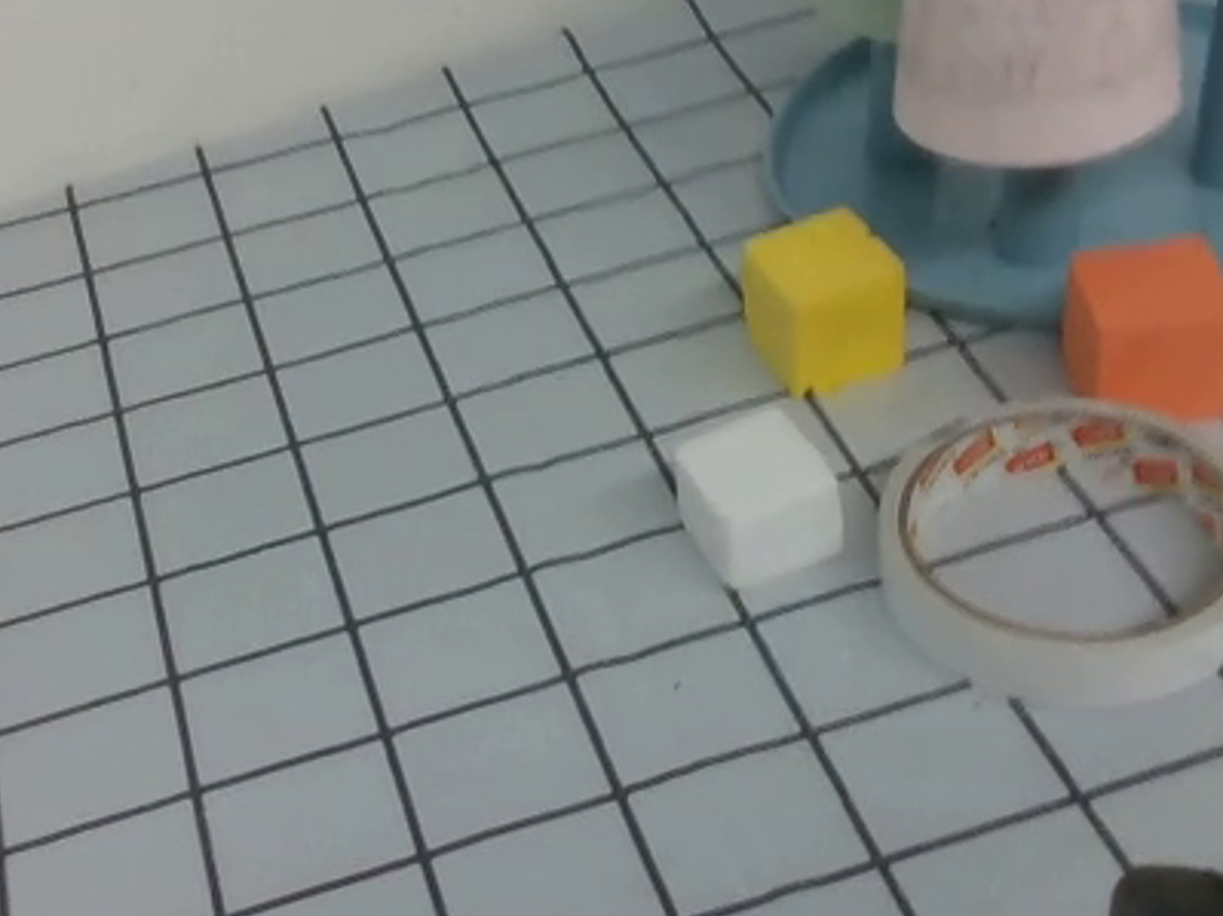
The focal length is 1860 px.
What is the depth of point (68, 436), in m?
0.55
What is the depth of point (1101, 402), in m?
0.48
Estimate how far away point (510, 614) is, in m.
0.47
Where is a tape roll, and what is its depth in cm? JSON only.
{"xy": [1037, 663], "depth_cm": 42.9}
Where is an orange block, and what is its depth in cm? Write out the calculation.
Pixel: (1154, 307)
Endpoints: (1152, 243), (1152, 408)
Size in pixels = 408 − 243 = 165 px
Actual size ≈ 4.4 cm
Distance = focal length × actual size ÷ size in pixels = 1860 × 4.4 ÷ 165 = 49.6 cm
